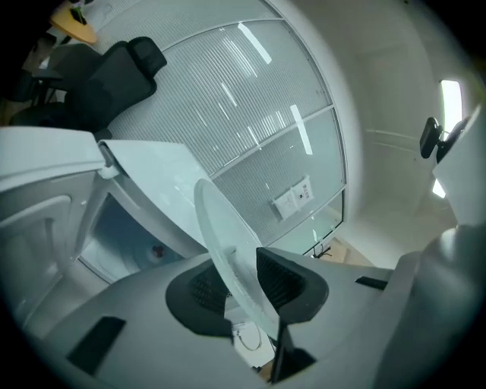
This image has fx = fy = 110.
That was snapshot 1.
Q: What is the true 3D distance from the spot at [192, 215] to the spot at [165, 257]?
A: 0.23 m.
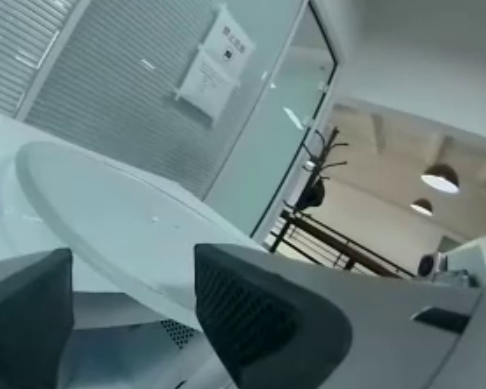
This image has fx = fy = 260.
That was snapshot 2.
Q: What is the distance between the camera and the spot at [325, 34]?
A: 1.83 m.
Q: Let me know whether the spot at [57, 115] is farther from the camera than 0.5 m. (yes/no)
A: Yes.
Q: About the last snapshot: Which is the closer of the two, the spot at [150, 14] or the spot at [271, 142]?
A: The spot at [150, 14].
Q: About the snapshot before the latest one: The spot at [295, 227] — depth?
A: 1.33 m.
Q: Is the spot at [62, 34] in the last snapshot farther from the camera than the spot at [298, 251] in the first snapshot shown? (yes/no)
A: No.
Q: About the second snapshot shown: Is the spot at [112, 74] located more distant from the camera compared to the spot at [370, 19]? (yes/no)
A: No.
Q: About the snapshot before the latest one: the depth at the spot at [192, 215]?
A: 0.13 m.
